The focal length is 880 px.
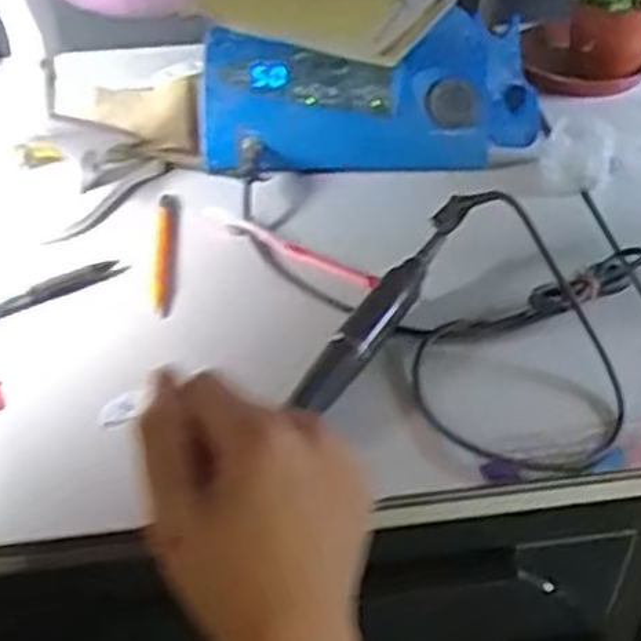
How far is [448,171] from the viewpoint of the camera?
2.103 ft

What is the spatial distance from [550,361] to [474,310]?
68 mm

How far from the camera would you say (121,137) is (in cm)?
64.9

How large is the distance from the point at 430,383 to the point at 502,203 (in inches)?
5.23

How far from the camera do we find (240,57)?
61.7 cm

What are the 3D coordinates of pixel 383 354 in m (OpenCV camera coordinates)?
(0.037, 0.020, 0.509)

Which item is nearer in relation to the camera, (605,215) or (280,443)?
(280,443)

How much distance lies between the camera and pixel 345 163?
64.6 centimetres

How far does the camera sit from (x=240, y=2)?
2.155 feet

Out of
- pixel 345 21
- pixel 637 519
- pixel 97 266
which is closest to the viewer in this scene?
pixel 637 519

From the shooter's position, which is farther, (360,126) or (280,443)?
(360,126)

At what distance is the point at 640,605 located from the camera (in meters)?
0.574

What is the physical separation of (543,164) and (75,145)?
0.333 meters

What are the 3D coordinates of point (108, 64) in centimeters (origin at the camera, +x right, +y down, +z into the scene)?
(-18.9, -22.9, 80.0)

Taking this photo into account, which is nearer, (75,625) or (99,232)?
(75,625)

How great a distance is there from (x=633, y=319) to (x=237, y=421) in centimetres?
30.5

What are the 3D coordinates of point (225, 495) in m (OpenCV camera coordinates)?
(-0.034, 0.063, 0.313)

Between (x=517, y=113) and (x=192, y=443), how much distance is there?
0.416 m

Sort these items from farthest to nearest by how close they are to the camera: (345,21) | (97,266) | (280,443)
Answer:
(345,21) → (97,266) → (280,443)

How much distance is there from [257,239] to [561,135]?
229mm

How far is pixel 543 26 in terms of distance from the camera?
0.764 meters

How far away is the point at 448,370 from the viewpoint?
0.501m

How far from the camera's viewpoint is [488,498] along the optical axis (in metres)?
0.448
